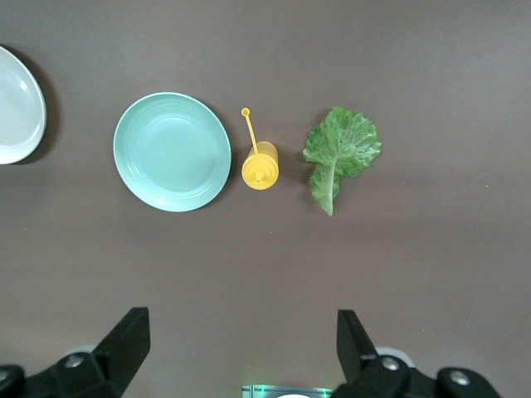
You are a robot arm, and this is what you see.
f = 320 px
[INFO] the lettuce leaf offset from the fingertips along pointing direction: 37 cm
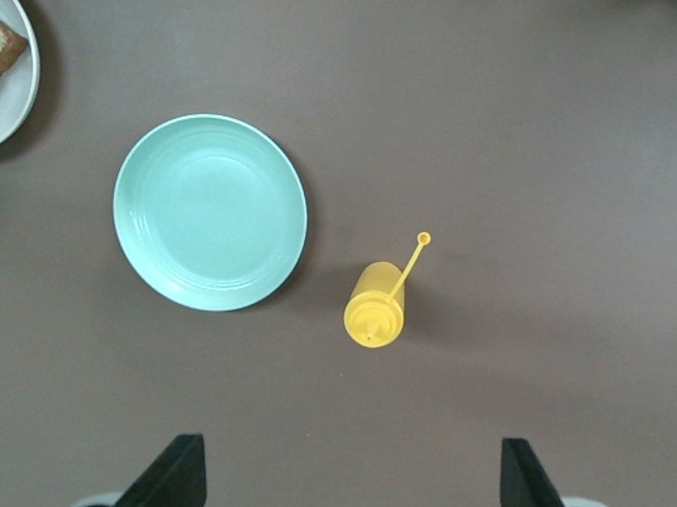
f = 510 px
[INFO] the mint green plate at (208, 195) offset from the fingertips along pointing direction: 38 cm
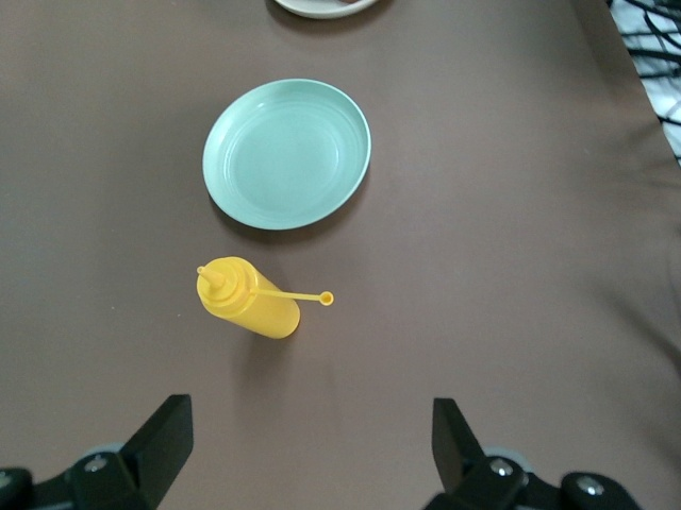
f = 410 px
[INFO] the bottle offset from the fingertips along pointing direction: 14 cm
